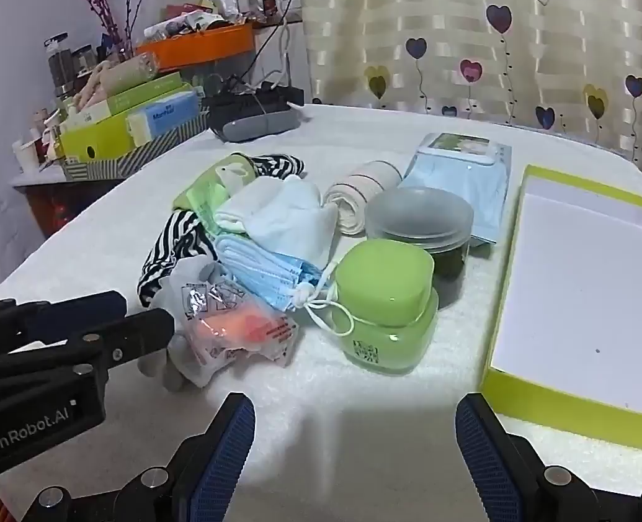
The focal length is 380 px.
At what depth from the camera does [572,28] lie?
0.530 meters

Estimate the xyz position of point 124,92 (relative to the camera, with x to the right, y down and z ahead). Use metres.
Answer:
(-0.378, -0.329, 0.611)

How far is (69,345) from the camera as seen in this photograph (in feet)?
0.368

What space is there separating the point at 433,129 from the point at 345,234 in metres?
0.325

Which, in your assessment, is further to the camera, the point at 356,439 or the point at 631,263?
the point at 631,263

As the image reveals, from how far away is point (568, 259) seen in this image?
0.874ft

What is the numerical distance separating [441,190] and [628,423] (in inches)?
7.37

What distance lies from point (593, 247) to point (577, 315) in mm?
103

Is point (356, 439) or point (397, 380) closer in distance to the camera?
point (356, 439)

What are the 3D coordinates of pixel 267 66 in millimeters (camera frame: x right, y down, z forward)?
(-148, -514, 907)

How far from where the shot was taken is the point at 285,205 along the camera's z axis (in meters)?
0.282

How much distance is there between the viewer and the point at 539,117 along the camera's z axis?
0.643m

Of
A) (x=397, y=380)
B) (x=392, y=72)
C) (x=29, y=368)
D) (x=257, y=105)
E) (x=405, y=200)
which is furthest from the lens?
(x=392, y=72)

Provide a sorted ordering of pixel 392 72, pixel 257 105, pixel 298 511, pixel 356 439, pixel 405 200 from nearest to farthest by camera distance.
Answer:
pixel 298 511, pixel 356 439, pixel 405 200, pixel 257 105, pixel 392 72

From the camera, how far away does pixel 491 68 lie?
2.226 feet

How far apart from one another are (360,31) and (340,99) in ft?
0.521

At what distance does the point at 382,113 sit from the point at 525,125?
33.0 centimetres

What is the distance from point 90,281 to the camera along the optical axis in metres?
0.321

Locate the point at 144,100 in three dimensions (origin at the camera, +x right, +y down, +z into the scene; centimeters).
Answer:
(-35.0, -32.3, 65.3)

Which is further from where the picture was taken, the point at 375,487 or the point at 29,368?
the point at 375,487

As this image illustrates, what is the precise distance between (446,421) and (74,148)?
771 millimetres

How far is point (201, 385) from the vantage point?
0.203m

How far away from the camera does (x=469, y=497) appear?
5.51 inches
